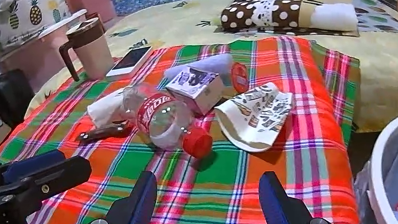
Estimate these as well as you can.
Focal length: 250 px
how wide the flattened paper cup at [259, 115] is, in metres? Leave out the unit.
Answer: 0.066
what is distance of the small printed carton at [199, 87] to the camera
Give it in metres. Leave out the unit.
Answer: 0.325
